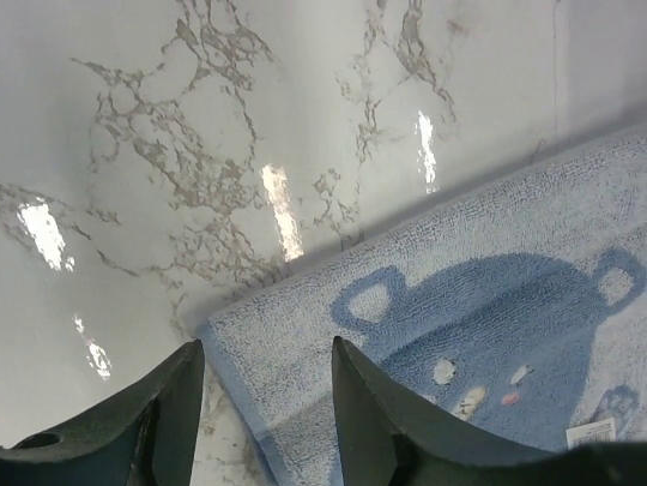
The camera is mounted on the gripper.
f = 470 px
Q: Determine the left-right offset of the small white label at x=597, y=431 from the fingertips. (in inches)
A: Should be 8.4 inches to the right.
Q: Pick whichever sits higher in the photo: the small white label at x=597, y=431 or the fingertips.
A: In the photo, the fingertips appear higher than the small white label at x=597, y=431.
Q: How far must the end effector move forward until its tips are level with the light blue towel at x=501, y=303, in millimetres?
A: Close to 65 millimetres.
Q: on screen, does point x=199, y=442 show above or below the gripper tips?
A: Point x=199, y=442 appears below the gripper tips in the frame.
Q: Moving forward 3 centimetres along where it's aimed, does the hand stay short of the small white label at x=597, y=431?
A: yes
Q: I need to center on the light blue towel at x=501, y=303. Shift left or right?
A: right
